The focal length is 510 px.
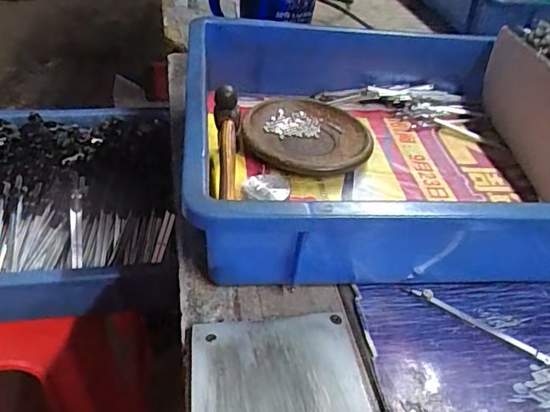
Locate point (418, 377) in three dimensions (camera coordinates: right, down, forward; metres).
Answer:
(0.082, 0.099, 0.296)

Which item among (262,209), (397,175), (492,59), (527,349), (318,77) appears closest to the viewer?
(262,209)

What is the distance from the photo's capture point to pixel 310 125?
18.66 inches

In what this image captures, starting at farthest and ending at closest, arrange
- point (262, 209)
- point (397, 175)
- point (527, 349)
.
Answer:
point (397, 175) → point (527, 349) → point (262, 209)

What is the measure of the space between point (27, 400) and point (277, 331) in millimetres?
800

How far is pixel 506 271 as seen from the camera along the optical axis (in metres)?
0.35

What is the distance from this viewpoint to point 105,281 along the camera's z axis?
1.499ft

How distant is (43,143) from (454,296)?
44.6 centimetres

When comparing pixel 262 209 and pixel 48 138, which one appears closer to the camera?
pixel 262 209

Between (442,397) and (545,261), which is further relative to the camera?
(545,261)

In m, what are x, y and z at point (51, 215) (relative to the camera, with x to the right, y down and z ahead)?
(-0.216, 0.009, 0.498)

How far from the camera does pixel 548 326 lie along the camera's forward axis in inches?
13.29

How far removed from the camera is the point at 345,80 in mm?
591

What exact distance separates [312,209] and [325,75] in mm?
338

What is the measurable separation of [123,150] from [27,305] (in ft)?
0.62

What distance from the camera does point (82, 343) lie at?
1.807 ft

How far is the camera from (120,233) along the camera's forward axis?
1.681 feet

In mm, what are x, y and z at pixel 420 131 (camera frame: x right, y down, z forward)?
(142, -73, 503)

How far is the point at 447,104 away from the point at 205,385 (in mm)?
391

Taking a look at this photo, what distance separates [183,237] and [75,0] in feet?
6.57

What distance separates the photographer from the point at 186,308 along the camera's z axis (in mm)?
317

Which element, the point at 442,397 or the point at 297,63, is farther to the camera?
the point at 297,63

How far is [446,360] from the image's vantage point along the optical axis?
1.014 ft
